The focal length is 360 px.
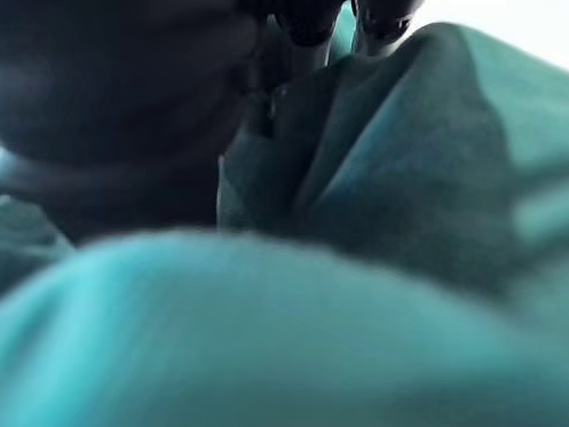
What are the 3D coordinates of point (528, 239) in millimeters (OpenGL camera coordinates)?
(53, -6, -85)

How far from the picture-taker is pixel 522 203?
0.295 ft

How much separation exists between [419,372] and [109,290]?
0.151ft

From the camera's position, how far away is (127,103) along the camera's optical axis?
56mm

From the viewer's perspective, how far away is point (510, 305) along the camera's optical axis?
0.076 metres

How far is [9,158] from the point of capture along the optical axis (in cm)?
6.0

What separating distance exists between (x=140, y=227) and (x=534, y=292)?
8.1 centimetres

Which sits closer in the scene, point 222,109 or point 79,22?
point 79,22

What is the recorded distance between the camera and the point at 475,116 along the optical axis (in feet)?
0.332

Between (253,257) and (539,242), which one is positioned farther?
(539,242)

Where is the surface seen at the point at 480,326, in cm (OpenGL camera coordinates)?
(3.1, -1.8, -6.0)

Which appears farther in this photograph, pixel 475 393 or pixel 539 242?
pixel 539 242

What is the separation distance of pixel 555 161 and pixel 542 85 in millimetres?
26

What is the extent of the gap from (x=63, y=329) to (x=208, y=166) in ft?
0.128

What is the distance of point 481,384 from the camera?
54 millimetres

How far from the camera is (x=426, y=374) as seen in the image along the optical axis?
0.052 m

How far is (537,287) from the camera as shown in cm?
7.7

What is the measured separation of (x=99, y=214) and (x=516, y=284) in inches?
3.40

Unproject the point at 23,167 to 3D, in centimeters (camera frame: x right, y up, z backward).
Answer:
(-4.6, 0.8, -6.1)

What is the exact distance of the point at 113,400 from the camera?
42 mm
